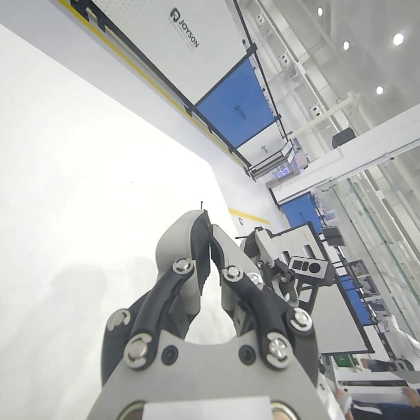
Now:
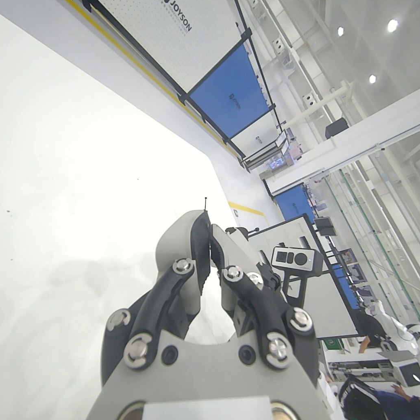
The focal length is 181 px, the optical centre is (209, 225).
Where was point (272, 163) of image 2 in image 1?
[278, 172]
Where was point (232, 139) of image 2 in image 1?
[238, 149]
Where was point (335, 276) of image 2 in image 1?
[343, 288]
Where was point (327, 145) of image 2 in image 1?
[334, 155]
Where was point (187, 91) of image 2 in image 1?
[194, 103]
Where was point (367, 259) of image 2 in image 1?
[379, 271]
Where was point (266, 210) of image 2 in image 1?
[272, 219]
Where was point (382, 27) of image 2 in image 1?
[388, 41]
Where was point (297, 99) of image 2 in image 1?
[303, 110]
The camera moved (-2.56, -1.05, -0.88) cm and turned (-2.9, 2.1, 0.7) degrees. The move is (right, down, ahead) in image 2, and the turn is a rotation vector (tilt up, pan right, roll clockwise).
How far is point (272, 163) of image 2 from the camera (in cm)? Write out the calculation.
Same point in image 1: (278, 172)
Lens distortion: small
Corrected for the turn = (278, 172) rotated by (2.9, -2.1, -0.7) degrees = (271, 162)
Shift in x = 271 − 272 = -1 px, too small to triangulate
Depth by eye ≈ 424.8 cm
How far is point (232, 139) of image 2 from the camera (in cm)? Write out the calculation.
Same point in image 1: (238, 149)
Lens distortion: small
Corrected for the turn = (238, 149) rotated by (2.9, -2.1, -0.7) degrees = (231, 138)
Shift in x = 231 − 232 = -1 px, too small to triangulate
Depth by eye ≈ 324.6 cm
